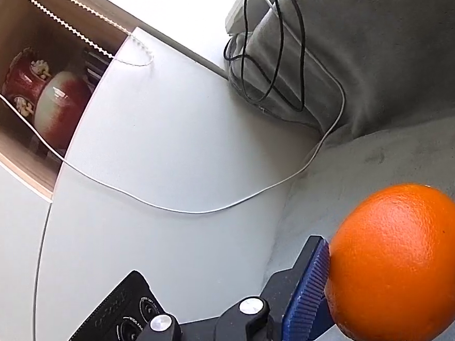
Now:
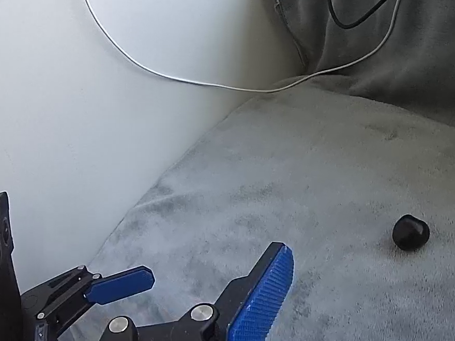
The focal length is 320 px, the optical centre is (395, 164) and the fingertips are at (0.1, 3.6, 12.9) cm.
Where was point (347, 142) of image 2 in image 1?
[358, 181]
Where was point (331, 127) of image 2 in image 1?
[346, 174]
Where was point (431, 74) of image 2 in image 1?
[381, 97]
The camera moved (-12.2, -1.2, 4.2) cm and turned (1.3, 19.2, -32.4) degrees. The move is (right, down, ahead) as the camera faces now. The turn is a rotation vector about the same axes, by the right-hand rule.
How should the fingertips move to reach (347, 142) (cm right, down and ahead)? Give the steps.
In image 1: (358, 181)
Lens distortion: small
Corrected for the turn = (358, 181) rotated by (-1.3, -19.2, 32.4) degrees = (240, 133)
Disparity in x = 240 - 347 = -107 px
Pixels from centre = 240 - 395 = -155 px
Depth = (focal length · move right - pixels from centre · move ahead) / disparity = (320 · (-12.2) - (-155) · 4.2) / (-107) = (-3904 - (-651)) / (-107) = -3253 / (-107) = 30.4 cm
Right of the camera = (x - centre x) · depth / focal length = (347 - 395) · 30.4 / 320 = -4.6 cm
Down from the camera = (y - centre y) · depth / focal length = (142 - 164) · 30.4 / 320 = -2.1 cm
Offset = (right, down, depth) - fingertips = (-4.6, -2.1, 30.4) - (0.1, 3.6, 12.9) = (-4.7, -5.7, 17.5) cm
If I closed now, would that point be between the fingertips? no
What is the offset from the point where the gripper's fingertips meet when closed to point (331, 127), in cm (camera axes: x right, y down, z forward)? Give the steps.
In image 1: (346, 174)
Lens distortion: small
Corrected for the turn = (346, 174) rotated by (-1.3, -19.2, 32.4) degrees = (232, 119)
Disparity in x = 232 - 331 = -99 px
Pixels from centre = 232 - 395 = -163 px
Depth = (focal length · move right - pixels from centre · move ahead) / disparity = (320 · (-12.2) - (-163) · 4.2) / (-99) = (-3904 - (-684.6)) / (-99) = -3219.4 / (-99) = 32.5 cm
Right of the camera = (x - centre x) · depth / focal length = (331 - 395) · 32.5 / 320 = -6.5 cm
Down from the camera = (y - centre y) · depth / focal length = (127 - 164) · 32.5 / 320 = -3.8 cm
Offset = (right, down, depth) - fingertips = (-6.5, -3.8, 32.5) - (0.1, 3.6, 12.9) = (-6.6, -7.4, 19.6) cm
If I closed now, would that point be between the fingertips? no
